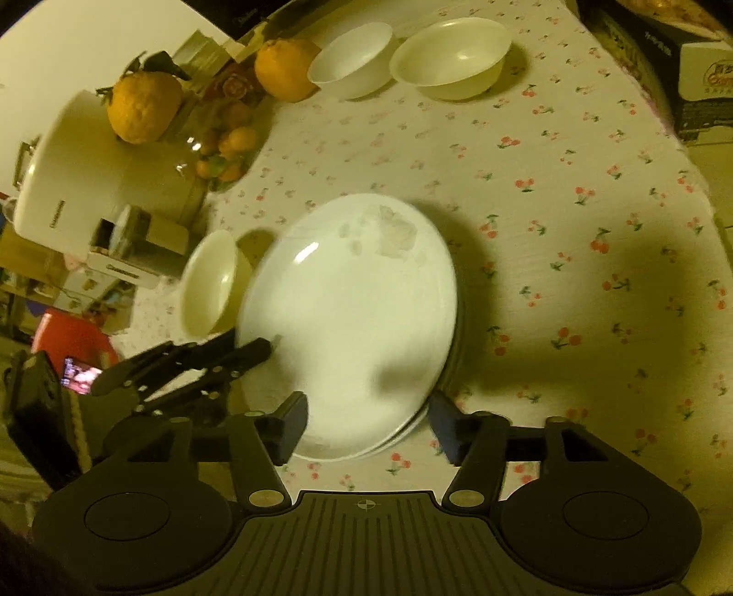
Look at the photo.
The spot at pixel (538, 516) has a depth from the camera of 48 millimeters.
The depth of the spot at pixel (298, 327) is 257 millimeters.
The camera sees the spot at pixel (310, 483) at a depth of 237 millimeters.
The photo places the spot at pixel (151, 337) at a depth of 451 millimeters.
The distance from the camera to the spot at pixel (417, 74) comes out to 266 millimeters.
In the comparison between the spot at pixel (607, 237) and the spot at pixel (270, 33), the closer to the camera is the spot at pixel (607, 237).
